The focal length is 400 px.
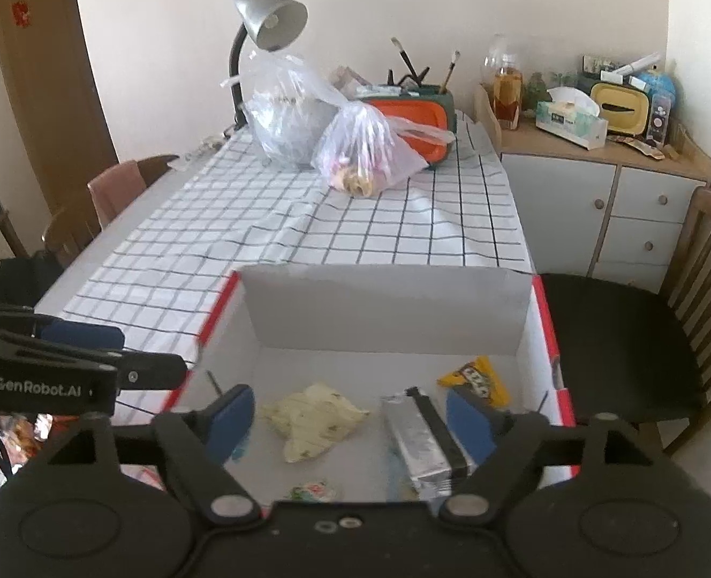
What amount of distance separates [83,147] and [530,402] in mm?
2832

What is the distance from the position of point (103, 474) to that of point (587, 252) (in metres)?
1.041

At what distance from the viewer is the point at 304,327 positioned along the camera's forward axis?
1.322 feet

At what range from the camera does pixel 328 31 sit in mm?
930

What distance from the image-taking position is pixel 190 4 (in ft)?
2.916

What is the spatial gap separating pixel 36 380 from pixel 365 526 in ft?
0.376

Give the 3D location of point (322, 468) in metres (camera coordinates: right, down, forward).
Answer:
(-0.028, 0.153, 0.316)

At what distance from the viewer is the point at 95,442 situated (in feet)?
0.222

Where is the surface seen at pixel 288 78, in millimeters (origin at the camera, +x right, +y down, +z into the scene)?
(-136, -432, 730)

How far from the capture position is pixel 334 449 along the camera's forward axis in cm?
33.0

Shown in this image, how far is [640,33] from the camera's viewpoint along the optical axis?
74.0 cm

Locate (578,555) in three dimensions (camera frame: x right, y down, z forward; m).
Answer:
(0.031, 0.037, 0.040)

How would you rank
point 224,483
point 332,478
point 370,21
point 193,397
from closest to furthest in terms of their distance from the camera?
1. point 224,483
2. point 193,397
3. point 332,478
4. point 370,21

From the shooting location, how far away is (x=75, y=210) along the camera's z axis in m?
0.822

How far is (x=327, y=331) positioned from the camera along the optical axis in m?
0.402

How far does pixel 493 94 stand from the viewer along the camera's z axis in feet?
2.721

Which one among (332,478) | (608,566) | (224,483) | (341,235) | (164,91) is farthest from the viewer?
(164,91)

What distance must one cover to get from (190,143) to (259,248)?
0.855 m

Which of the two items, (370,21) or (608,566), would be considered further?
(370,21)

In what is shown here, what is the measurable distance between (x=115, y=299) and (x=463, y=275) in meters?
0.495

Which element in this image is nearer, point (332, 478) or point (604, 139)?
point (332, 478)

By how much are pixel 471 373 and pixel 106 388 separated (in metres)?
0.305

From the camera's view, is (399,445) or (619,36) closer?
(399,445)
